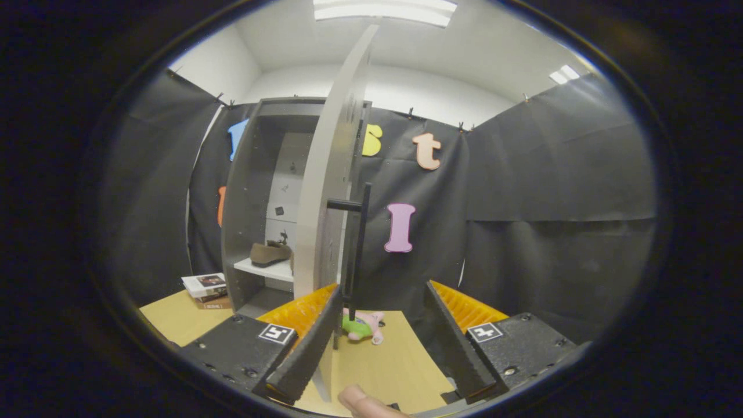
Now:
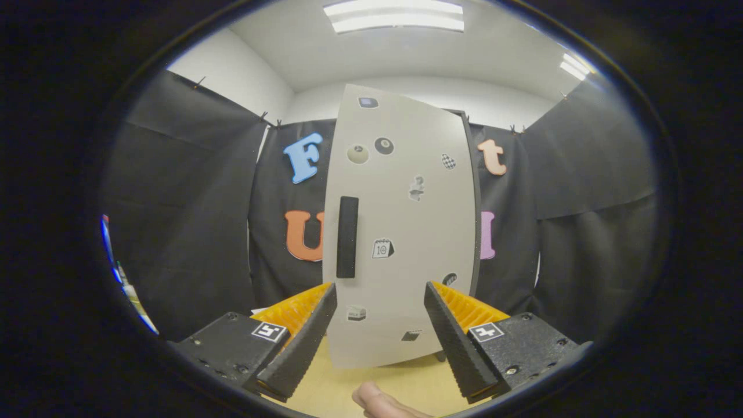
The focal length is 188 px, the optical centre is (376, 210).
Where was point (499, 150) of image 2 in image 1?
[436, 144]
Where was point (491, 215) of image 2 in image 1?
[411, 208]
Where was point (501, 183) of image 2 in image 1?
[431, 178]
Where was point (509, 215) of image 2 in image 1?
[434, 211]
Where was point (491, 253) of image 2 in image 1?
[407, 247]
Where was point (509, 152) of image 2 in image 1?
[448, 149]
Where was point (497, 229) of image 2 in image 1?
[417, 224]
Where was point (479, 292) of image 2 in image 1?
[392, 285]
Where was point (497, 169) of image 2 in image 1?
[428, 163]
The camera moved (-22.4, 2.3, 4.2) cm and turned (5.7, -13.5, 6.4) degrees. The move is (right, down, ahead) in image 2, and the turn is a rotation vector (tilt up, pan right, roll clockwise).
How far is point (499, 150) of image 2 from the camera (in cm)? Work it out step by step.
In image 1: (436, 144)
Lens distortion: too large to triangulate
Depth ≈ 97.8 cm
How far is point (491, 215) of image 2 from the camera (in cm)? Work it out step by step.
In image 1: (411, 208)
Lens distortion: too large to triangulate
Depth ≈ 95.7 cm
